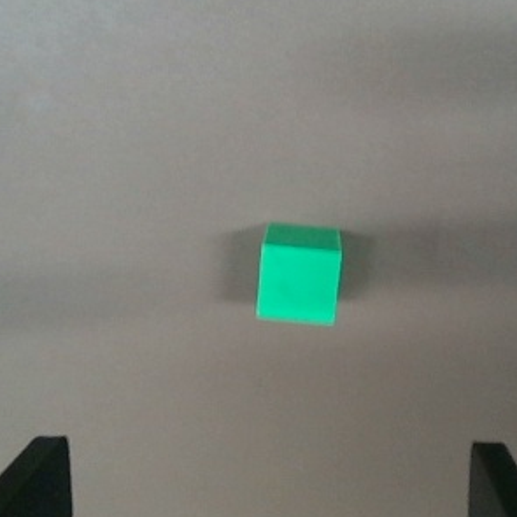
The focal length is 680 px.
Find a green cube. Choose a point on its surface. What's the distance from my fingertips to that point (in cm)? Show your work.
Where the fingertips would meet: pixel (271, 483), depth ≈ 16.4 cm
Green cube: pixel (298, 270), depth ≈ 29.3 cm
Ahead = object depth - fingertip depth = 29.3 - 16.4 = 12.9 cm
Right of the fingertips ≈ 0.4 cm
Down from the fingertips ≈ -4.3 cm
Distance = sqrt(ahead^2 + right^2 + down^2) = sqrt(12.9^2 + 0.4^2 + (-4.3)^2) = 13.6 cm
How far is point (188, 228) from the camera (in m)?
0.310
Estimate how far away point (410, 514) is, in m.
0.356
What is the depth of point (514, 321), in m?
0.324
